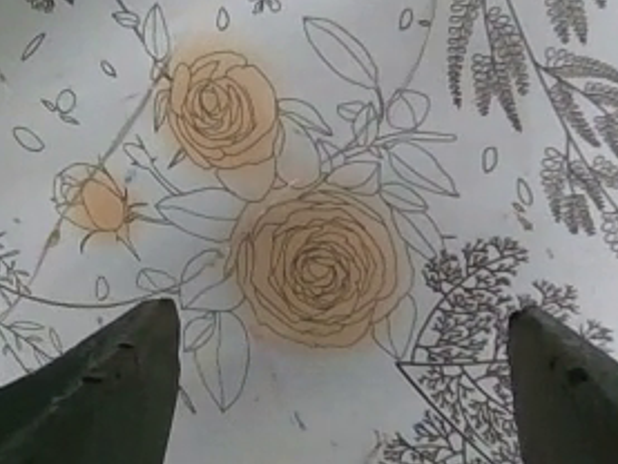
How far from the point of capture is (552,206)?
18.4 cm

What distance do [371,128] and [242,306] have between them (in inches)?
2.08

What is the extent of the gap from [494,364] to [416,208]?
0.040 metres

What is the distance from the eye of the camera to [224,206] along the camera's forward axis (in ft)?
0.661

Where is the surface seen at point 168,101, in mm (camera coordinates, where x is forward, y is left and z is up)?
(198, 32, 30)

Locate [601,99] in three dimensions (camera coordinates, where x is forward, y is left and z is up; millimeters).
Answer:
(176, -60, 27)

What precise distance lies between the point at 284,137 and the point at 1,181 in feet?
0.237

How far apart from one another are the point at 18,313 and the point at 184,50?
0.263 ft

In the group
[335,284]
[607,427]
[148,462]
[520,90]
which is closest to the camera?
[607,427]

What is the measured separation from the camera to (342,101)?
18.9 centimetres

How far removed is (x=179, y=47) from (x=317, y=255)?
5.6 centimetres

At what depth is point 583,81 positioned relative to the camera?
0.176m

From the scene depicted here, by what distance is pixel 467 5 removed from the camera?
7.01 inches

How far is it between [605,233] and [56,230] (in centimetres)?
12.8

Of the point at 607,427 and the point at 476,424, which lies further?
the point at 476,424

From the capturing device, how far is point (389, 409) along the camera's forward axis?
0.205 meters

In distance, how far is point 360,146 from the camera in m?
0.191

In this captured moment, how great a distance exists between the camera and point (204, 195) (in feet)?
0.663

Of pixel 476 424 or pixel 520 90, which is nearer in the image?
pixel 520 90

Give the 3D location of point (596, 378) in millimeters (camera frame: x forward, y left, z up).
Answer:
(107, -36, -18)

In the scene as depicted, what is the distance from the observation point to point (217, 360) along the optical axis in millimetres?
212

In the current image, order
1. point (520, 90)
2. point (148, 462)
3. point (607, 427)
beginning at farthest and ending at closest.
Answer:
point (520, 90) → point (148, 462) → point (607, 427)

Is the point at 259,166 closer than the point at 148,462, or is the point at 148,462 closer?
the point at 148,462
